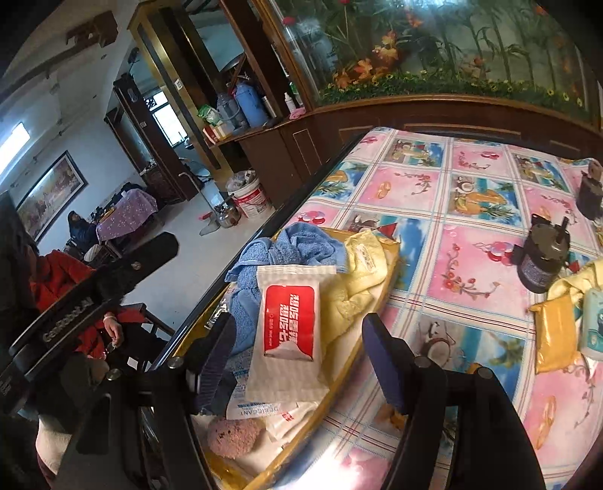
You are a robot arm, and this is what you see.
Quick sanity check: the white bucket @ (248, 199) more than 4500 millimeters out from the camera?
Nope.
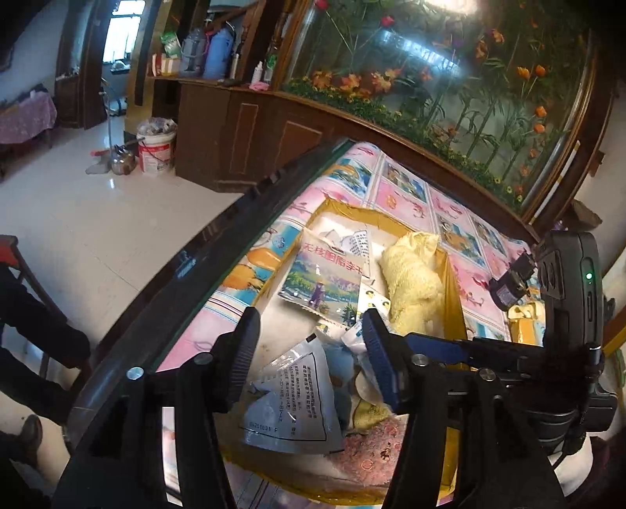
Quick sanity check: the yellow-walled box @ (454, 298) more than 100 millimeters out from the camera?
Yep.
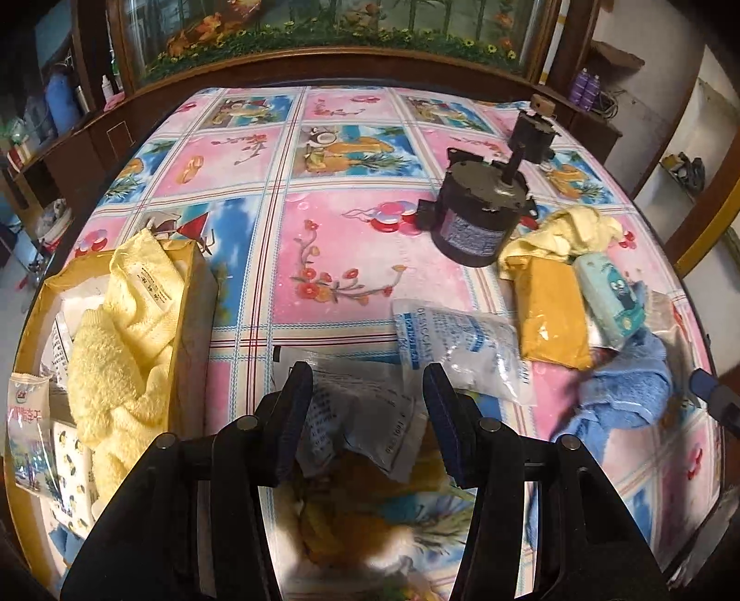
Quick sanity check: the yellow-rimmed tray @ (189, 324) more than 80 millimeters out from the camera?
Yep.
